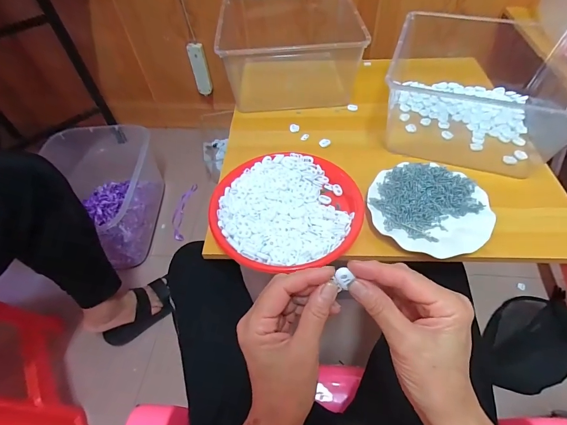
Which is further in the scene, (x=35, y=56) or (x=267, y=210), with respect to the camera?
(x=35, y=56)

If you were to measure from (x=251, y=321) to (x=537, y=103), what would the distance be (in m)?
0.72

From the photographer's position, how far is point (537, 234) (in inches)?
19.93

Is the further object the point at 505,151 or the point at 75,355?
the point at 75,355

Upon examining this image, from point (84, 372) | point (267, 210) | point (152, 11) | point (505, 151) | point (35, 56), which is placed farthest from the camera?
point (35, 56)

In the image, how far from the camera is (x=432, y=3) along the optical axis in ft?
3.11

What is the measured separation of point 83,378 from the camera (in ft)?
2.63

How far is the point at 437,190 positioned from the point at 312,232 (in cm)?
22.1

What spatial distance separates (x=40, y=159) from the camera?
590 millimetres

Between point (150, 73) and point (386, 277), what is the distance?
4.081ft

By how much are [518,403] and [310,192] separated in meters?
0.78

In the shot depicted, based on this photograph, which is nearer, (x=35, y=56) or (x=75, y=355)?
(x=75, y=355)

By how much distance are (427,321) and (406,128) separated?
1.589 feet

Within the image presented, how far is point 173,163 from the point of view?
4.422 feet

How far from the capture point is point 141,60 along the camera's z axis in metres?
1.16

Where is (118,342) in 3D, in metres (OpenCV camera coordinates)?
(-0.437, 0.344, 0.849)

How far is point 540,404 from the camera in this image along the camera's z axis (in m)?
0.77

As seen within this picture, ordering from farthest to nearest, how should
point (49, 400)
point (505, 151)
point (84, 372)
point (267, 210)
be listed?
point (84, 372) > point (49, 400) > point (505, 151) > point (267, 210)

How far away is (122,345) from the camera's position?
0.85 metres

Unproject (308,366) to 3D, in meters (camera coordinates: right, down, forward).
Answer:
(0.019, 0.115, 0.239)

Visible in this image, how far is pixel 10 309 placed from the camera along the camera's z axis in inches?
28.54

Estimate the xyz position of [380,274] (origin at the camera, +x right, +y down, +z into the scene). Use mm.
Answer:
(76, 49, 249)
